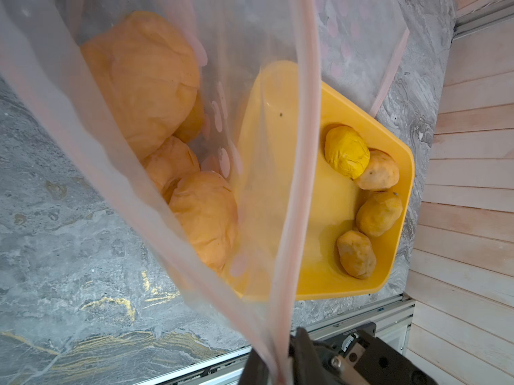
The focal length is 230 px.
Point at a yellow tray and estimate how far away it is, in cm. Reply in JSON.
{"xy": [339, 199], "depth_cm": 41.0}
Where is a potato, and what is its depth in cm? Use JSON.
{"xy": [380, 176], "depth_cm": 38.5}
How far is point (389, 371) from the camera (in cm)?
15.0
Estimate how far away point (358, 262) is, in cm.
39.1
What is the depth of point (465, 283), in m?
0.588
